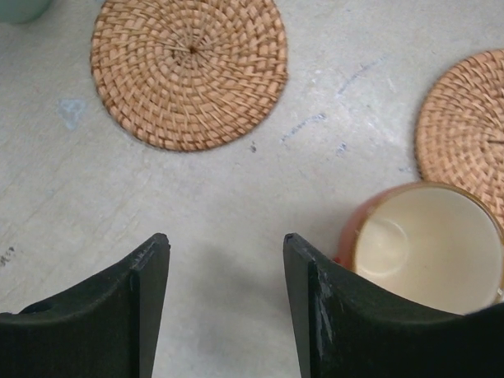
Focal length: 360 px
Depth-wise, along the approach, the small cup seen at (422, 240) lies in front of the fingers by 0.023 m.
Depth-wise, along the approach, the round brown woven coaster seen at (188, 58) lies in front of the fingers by 0.099 m.
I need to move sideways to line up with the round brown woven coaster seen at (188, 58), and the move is 0.021 m to the left.
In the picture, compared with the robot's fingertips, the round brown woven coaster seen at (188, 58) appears higher.
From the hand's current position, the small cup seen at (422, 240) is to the right.
